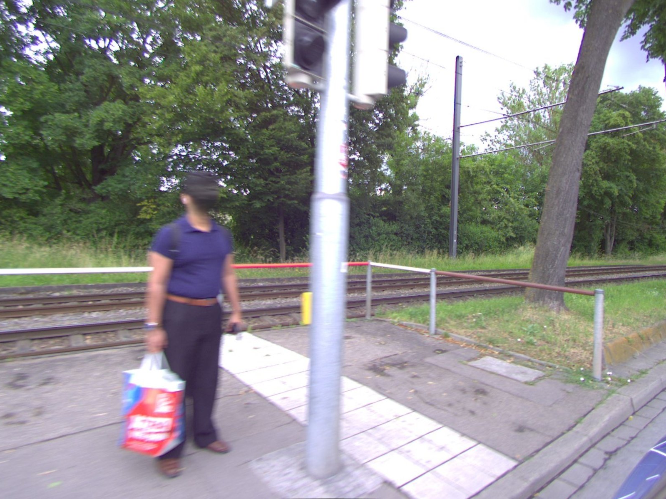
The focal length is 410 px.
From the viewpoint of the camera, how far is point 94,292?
1029 cm

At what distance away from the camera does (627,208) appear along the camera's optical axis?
3430 centimetres

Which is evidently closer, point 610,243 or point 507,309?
point 507,309

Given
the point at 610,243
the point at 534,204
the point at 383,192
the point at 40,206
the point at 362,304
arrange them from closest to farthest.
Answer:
the point at 362,304
the point at 40,206
the point at 383,192
the point at 534,204
the point at 610,243

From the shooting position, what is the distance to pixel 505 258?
24.5 meters

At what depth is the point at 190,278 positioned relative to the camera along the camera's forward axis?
8.31ft

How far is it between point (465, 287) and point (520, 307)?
7538 millimetres

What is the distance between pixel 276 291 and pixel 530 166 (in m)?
29.2

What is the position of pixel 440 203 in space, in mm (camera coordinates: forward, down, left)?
(26696, -2880, -6942)

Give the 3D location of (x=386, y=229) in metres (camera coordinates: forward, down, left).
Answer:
(22.78, -1.06, -2.94)

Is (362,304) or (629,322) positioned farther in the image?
(362,304)

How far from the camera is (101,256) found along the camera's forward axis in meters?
13.9

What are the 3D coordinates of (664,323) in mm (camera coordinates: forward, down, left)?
(5977, 1026, -4775)

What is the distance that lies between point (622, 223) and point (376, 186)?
27973 mm

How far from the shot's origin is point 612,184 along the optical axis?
105ft

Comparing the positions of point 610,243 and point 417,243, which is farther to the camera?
point 610,243

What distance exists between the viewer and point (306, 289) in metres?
11.5

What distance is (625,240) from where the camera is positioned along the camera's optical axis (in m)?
39.2

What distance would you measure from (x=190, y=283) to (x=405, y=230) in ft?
71.0

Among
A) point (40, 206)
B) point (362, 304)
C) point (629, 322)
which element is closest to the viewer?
point (629, 322)

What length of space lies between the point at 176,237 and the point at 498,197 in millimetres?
31636

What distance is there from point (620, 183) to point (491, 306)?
32735mm

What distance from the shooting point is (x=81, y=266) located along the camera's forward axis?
11.6 meters
